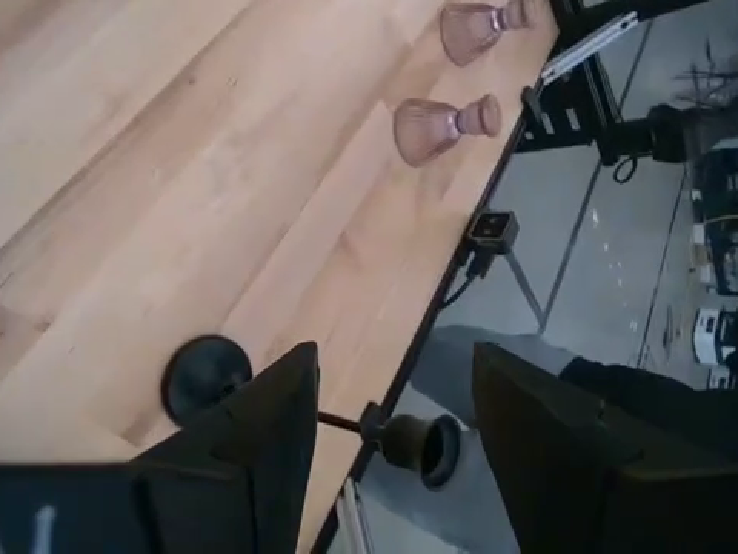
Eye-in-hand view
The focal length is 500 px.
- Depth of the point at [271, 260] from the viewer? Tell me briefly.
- From the lens, the point at [271, 260] is about 0.396 m away.
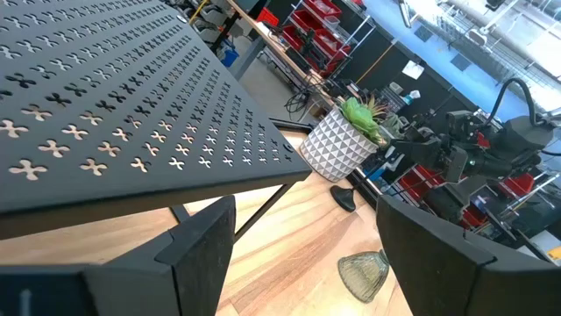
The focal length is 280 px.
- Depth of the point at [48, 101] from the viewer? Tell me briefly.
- From the lens, the point at [48, 101] is about 0.095 m away.
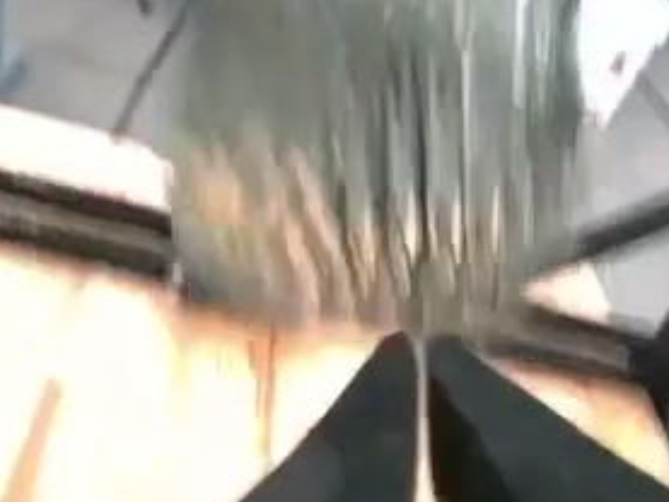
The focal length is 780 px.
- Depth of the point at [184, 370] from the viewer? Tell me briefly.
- From the lens, the point at [184, 370] is about 0.539 m away.
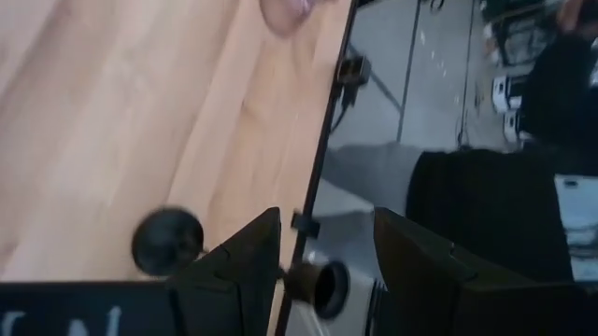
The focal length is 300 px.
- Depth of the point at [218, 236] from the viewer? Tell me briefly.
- From the lens, the point at [218, 236] is about 0.342 m away.
